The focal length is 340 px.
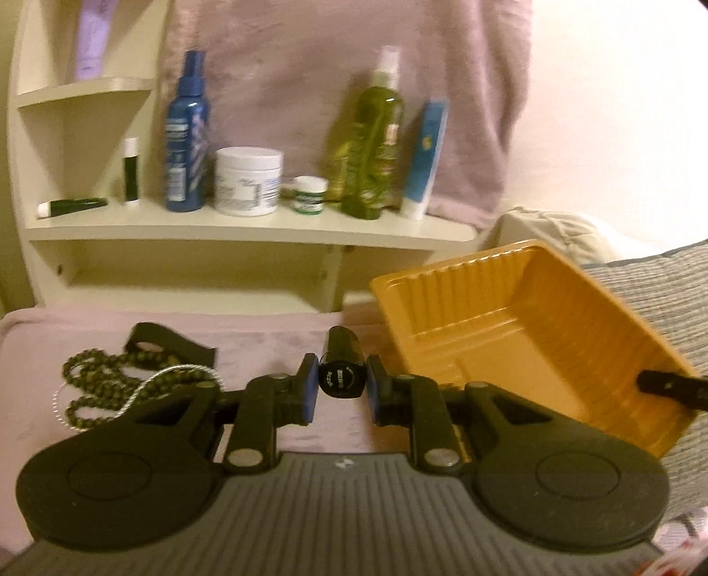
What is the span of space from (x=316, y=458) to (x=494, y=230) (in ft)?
1.608

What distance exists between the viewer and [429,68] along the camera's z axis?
29.4 cm

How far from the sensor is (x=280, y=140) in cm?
30.0

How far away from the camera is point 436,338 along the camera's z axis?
324mm

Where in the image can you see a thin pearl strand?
(134,396)

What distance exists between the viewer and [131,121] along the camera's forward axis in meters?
0.253

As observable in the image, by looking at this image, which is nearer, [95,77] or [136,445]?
[136,445]

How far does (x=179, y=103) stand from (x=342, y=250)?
0.201m

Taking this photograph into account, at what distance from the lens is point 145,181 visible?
0.285 meters

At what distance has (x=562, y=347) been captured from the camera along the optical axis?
288mm

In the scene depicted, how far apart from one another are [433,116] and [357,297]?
217 mm

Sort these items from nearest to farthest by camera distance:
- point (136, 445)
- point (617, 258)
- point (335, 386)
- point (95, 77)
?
1. point (136, 445)
2. point (335, 386)
3. point (95, 77)
4. point (617, 258)

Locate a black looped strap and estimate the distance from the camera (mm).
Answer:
[166,343], 216 mm

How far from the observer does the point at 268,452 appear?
6.2 centimetres

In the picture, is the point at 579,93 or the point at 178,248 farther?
the point at 579,93

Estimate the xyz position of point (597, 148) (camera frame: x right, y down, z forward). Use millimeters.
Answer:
(445, -250, 452)

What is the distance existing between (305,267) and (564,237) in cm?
35.1

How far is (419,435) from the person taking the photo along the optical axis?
6.9 centimetres

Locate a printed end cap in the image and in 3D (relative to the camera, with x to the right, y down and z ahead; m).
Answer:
[341,370], at (-0.005, 0.032, 0.126)

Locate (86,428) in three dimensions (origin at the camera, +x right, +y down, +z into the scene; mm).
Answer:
(-180, 97, 158)
